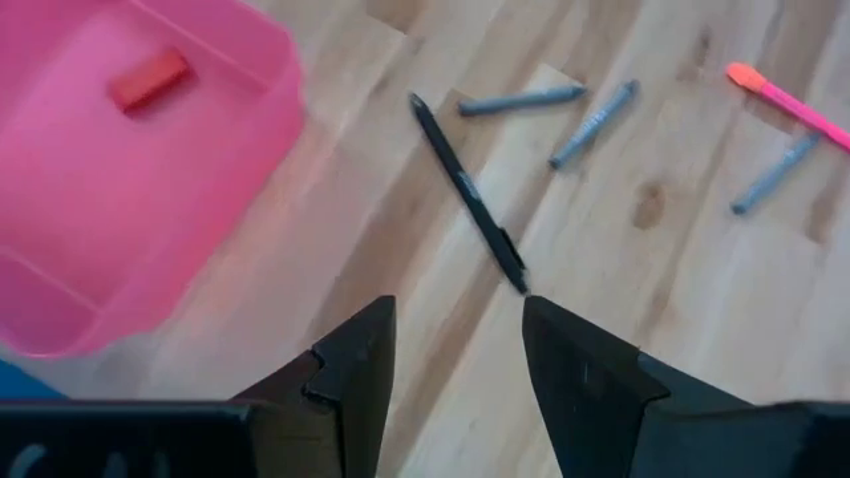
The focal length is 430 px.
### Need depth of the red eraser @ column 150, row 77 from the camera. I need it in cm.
~26.5 cm

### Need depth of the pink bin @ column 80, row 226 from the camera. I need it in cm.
~25.4 cm

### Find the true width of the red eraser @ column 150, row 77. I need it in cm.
~2.4 cm

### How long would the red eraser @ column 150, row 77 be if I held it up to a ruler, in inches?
~2.0 in

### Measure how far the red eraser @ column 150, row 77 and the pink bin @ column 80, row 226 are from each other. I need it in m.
~0.100 m

